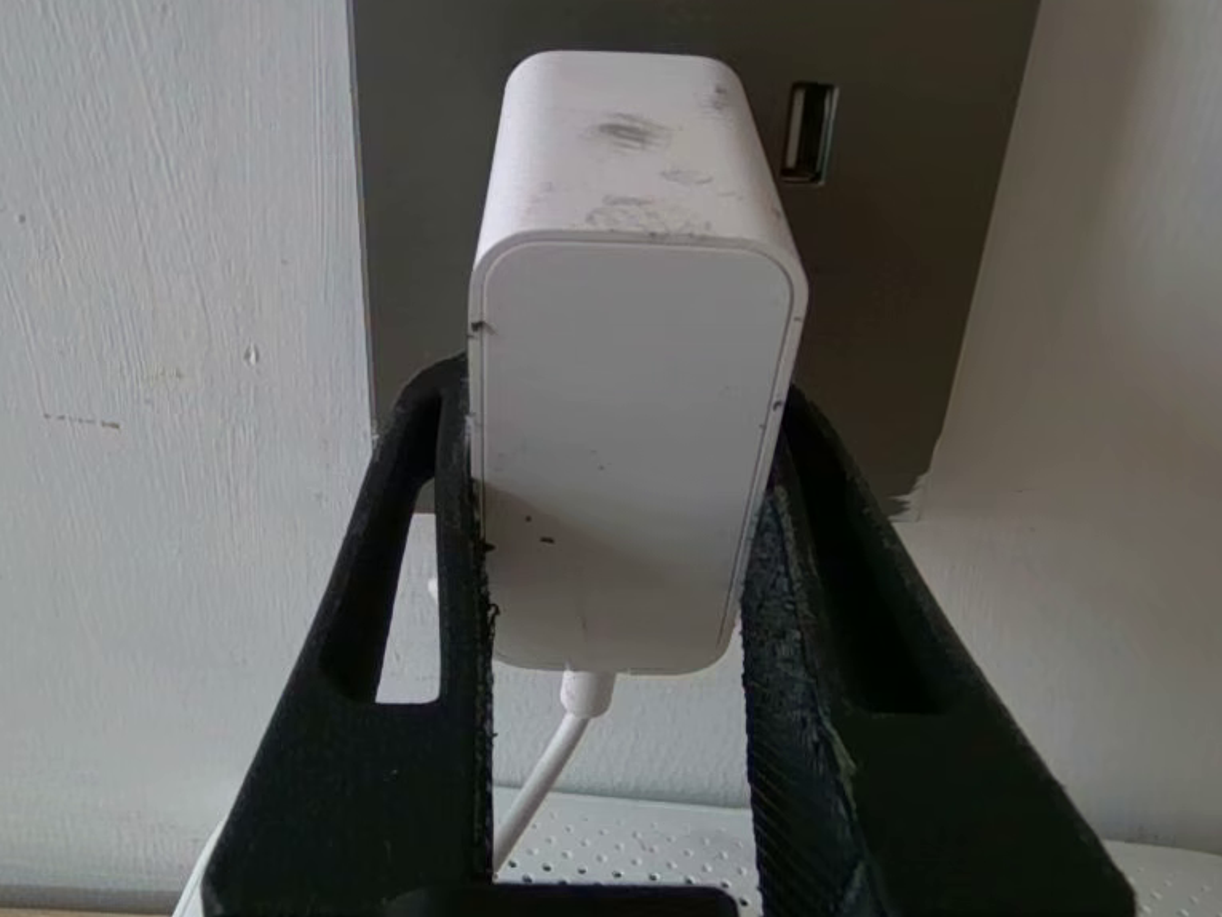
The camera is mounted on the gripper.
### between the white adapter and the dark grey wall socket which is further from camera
It's the dark grey wall socket.

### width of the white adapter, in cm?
3.1cm, roughly.

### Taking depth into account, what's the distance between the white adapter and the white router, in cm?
It's about 16.5cm.

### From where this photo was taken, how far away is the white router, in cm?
Somewhere near 18.2cm.

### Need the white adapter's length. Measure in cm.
About 7.4cm.

